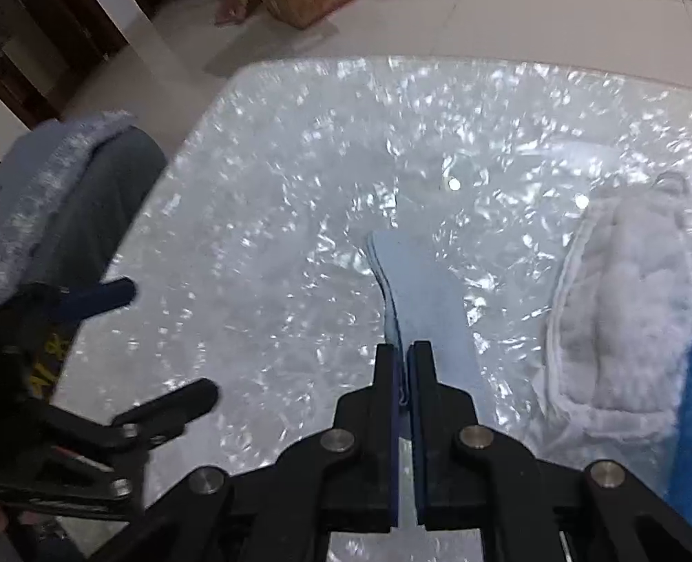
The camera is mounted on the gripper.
How far does the camera sit from the point at (266, 114)? Reply in plain English.
Depth: 41.7 centimetres.
How far does the camera sit from the point at (463, 144)? Reply in plain English.
Depth: 30.6 centimetres.
How far does the camera sit from the point at (103, 131)? Reply in plain English.
Depth: 62.2 centimetres.
How far does the camera sit from the point at (645, 75)? Reply in plain English.
Depth: 73.9 centimetres.
How far does the camera sit from the point at (171, 1)? Reply in plain English.
Depth: 232.1 centimetres.
How far does the camera sit from the point at (651, 310)? Reply in plain English.
Depth: 18.3 centimetres.
How far is the point at (103, 131) from the point at (463, 144)? Reply in plain English.
roughly 63.0 centimetres
Depth estimate for the point at (480, 40), please. Reply in plain English.
The depth is 97.4 centimetres.
